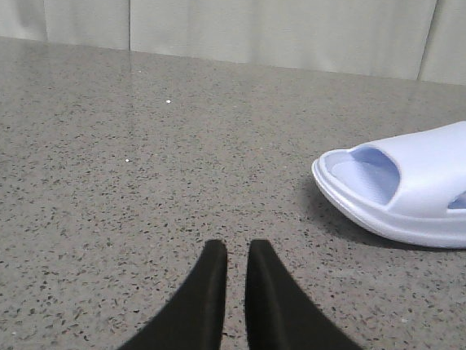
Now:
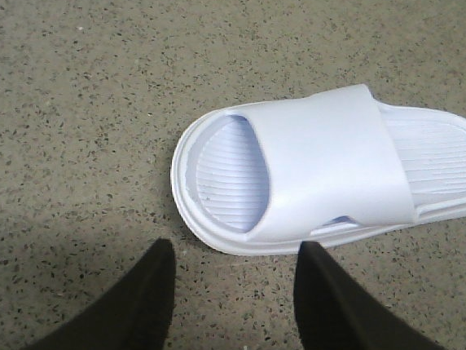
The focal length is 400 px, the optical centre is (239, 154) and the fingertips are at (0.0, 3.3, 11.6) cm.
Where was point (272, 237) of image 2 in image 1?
[410, 208]
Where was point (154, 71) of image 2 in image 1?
[284, 148]
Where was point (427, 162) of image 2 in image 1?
out of view
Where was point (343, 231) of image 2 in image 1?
out of view
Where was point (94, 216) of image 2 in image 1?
[253, 213]
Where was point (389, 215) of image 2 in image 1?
out of view
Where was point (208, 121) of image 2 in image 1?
[337, 151]
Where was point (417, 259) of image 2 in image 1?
out of view
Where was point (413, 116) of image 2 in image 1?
out of view
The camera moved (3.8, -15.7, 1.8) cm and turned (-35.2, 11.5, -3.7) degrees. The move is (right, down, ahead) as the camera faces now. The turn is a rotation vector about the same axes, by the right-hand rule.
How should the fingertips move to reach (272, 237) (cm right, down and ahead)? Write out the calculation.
In image 1: (410, 208)
Lens distortion: small
With the camera's turn undone = (410, 208) rotated by (35.2, -11.5, 3.7) degrees = (336, -40)
Shift in y = -40 − 237 = -277 px
Pixels from centre = -40 − 154 = -194 px
Depth = (focal length × move down − pixels from centre × move ahead) / shift = (400 × (-15.7) − (-194) × 1.8) / (-277) = (-6280 − (-349.2)) / (-277) = -5930.8 / (-277) = 21.4 cm
Right of the camera = (x − centre x) × depth / focal length = (272 − 239) × 21.4 / 400 = 1.8 cm
Down from the camera = (y − centre y) × depth / focal length = (237 − 154) × 21.4 / 400 = 4.4 cm
Offset = (right, down, depth) − fingertips = (1.8, 4.4, 21.4) − (0.0, 3.3, 11.6) = (1.8, 1.1, 9.8) cm
Is that point where the fingertips would close? no
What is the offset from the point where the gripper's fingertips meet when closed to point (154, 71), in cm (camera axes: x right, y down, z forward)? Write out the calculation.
In image 1: (284, 148)
Lens distortion: small
With the camera's turn undone = (284, 148) rotated by (35.2, -11.5, 3.7) degrees = (212, -136)
Shift in y = -136 − 71 = -207 px
Pixels from centre = -136 − 154 = -290 px
Depth = (focal length × move down − pixels from centre × move ahead) / shift = (400 × (-15.7) − (-290) × 1.8) / (-207) = (-6280 − (-522)) / (-207) = -5758 / (-207) = 27.8 cm
Right of the camera = (x − centre x) × depth / focal length = (154 − 239) × 27.8 / 400 = -5.9 cm
Down from the camera = (y − centre y) × depth / focal length = (71 − 154) × 27.8 / 400 = -5.8 cm
Offset = (right, down, depth) − fingertips = (-5.9, -5.8, 27.8) − (0.0, 3.3, 11.6) = (-5.9, -9.1, 16.2) cm
Is that point where the fingertips would close? no
